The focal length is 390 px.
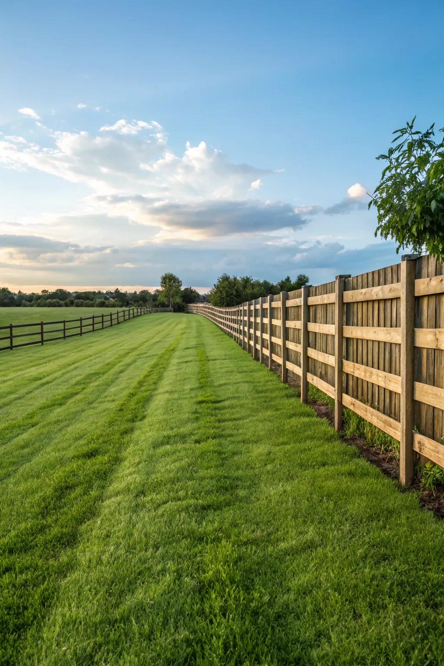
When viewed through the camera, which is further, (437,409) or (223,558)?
(437,409)

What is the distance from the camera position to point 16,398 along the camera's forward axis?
8268mm

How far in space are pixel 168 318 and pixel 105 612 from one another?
41.7 m

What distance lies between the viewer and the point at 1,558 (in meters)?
2.87

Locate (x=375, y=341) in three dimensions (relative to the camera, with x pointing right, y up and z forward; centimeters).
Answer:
(179, -10, 457)

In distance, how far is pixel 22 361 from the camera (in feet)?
45.0

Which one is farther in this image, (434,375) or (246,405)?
(246,405)

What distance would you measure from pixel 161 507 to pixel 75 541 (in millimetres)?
727

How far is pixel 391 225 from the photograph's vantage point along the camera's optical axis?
409 cm

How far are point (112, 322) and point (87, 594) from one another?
107 feet

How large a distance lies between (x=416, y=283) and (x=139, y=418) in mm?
4571

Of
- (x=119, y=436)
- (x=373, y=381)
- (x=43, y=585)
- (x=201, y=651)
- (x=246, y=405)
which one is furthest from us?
(x=246, y=405)

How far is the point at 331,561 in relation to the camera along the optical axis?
2657 mm

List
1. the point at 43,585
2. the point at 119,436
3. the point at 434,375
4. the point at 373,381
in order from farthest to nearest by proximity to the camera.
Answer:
the point at 119,436
the point at 373,381
the point at 434,375
the point at 43,585

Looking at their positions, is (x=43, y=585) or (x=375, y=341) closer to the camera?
(x=43, y=585)

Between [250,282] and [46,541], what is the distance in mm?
46809

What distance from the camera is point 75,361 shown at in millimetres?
13213

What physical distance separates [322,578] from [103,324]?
29.4 m

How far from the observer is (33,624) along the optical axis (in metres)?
2.27

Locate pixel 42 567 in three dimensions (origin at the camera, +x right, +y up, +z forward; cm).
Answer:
(-126, -165, 276)

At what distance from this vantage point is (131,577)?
2.59m

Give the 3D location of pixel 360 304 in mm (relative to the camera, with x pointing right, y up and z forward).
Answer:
(1734, 357, 4913)

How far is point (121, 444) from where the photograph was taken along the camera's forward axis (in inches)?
205
